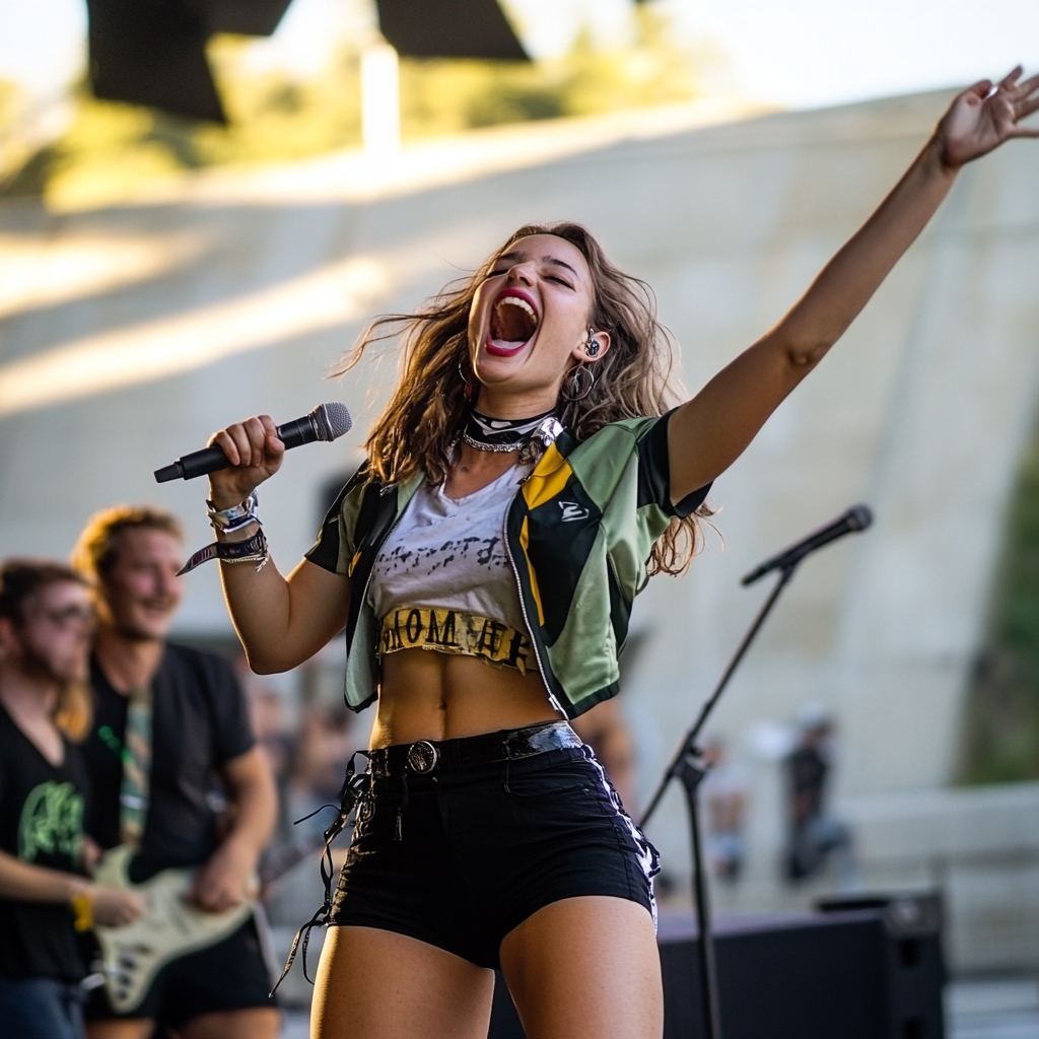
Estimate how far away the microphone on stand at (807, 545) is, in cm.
803.9
